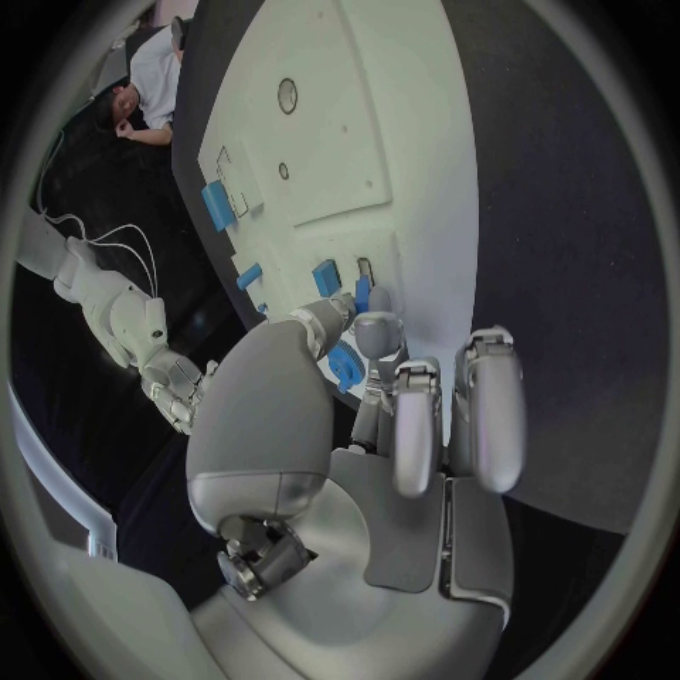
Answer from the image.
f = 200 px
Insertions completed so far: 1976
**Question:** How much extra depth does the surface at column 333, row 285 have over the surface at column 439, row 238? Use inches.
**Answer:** ~2.5 inches

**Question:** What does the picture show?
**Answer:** A wrist camera view of a grey robotic hand handling a small blue piece at a pale board with holes and slots.

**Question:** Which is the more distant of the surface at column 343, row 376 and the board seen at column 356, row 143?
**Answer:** The surface at column 343, row 376

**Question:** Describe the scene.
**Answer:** A grey robotic hand holds a small blue piece over a pale board with holes and slots, with other blue pieces nearby. Another light-coloured robot arm and hand is on the left. A person in a white top is in the background at the upper left.

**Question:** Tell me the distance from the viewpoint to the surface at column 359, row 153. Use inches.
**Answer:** ~3.6 inches

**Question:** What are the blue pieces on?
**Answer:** A pale, whitish board

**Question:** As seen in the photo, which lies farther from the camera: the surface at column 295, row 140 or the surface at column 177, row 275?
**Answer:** The surface at column 177, row 275

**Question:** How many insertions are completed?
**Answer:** 1976 insertions

